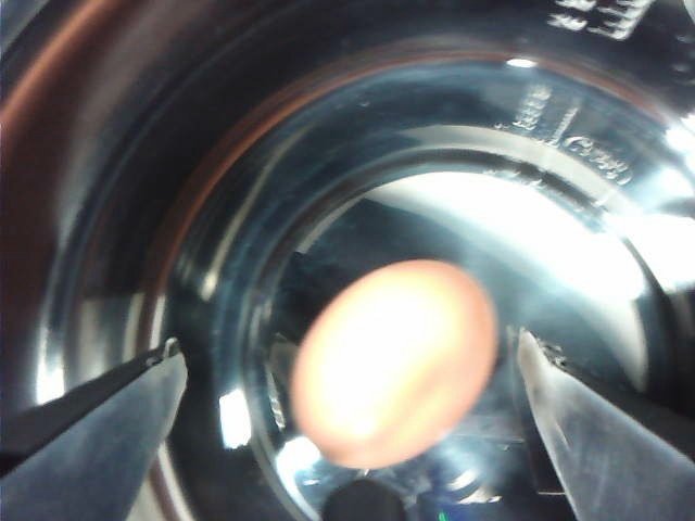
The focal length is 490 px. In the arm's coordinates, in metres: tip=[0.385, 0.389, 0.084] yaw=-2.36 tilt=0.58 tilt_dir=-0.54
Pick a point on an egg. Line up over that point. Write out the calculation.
Egg: at (393, 359)
Going straight down, the gripper lands at: (355, 353)
Gap right in the picture ≈ 0.012 m
Gap up in the picture ≈ -0.001 m
Picture right, in the arm's axes = (cos(yaw), sin(yaw)) = (cos(-2.36), sin(-2.36)) = (-0.710, -0.704)
Picture up, in the arm's axes = (-sin(yaw), cos(yaw)) = (0.704, -0.710)
Move = gap right × picture right + gap up × picture up = 0.012 × (-0.710, -0.704) + (-0.001) × (0.704, -0.710) = (-0.009, -0.008) m
Target = tip + move = (0.385, 0.389) + (-0.009, -0.008) = (0.376, 0.381) m
Distance to move = √((-0.009)² + (-0.008)²) = 0.012 m
Lined up before the move (within 0.02 m)? 0.012 < 0.02, so yes
